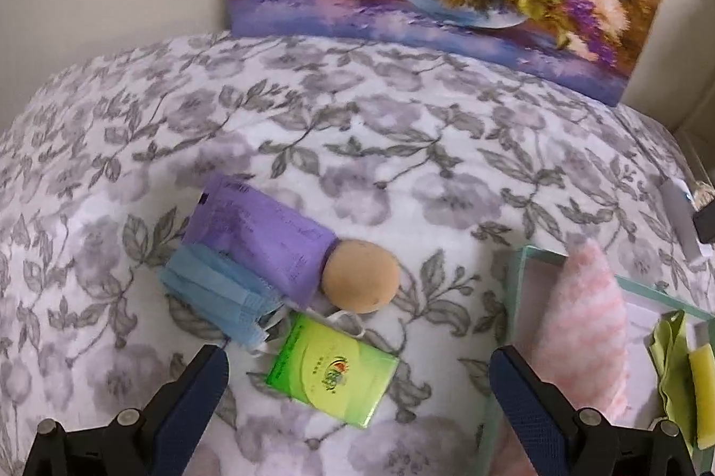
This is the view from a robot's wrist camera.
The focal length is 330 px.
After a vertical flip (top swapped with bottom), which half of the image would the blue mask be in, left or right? left
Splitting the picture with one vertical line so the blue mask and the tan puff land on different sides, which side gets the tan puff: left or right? right
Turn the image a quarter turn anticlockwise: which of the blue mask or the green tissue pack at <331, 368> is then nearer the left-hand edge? the blue mask
